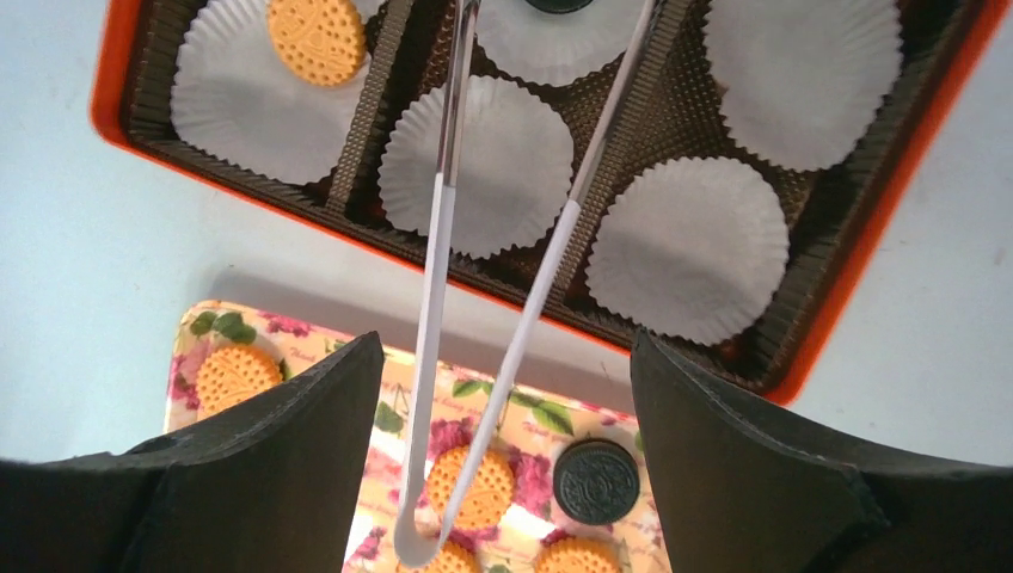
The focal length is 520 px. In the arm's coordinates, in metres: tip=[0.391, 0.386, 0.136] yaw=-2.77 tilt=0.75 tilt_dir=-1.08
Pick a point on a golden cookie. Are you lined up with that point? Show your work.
Golden cookie: at (314, 26)
Where the gripper would land if it went straight down: (522, 306)
Error right in the picture ~ -0.098 m
Error up in the picture ~ 0.121 m
Picture right, in the arm's axes = (cos(yaw), sin(yaw)) = (cos(-2.77), sin(-2.77)) = (-0.932, -0.363)
Picture up, in the arm's axes = (-sin(yaw), cos(yaw)) = (0.363, -0.932)
Move = error right * picture right + error up * picture up = -0.098 * (-0.932, -0.363) + 0.121 * (0.363, -0.932) = (0.135, -0.077) m
Target = tip + move = (0.391, 0.386) + (0.135, -0.077) = (0.526, 0.309) m
Distance to move = sqrt(0.135**2 + (-0.077)**2) = 0.155 m
Lined up (within 0.02 m)? 0.155 >= 0.02, so no
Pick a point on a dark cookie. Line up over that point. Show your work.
Dark cookie: at (596, 474)
Where the gripper would land if it went straight down: (522, 306)
Error right in the picture ~ 0.036 m
Error up in the picture ~ -0.099 m
Picture right, in the arm's axes = (cos(yaw), sin(yaw)) = (cos(-2.77), sin(-2.77)) = (-0.932, -0.363)
Picture up, in the arm's axes = (-sin(yaw), cos(yaw)) = (0.363, -0.932)
Move = error right * picture right + error up * picture up = 0.036 * (-0.932, -0.363) + (-0.099) * (0.363, -0.932) = (-0.069, 0.079) m
Target = tip + move = (0.391, 0.386) + (-0.069, 0.079) = (0.322, 0.465) m
Distance to move = sqrt((-0.069)**2 + 0.079**2) = 0.105 m
Lined up already (within 0.02 m)? 0.105 >= 0.02, so no
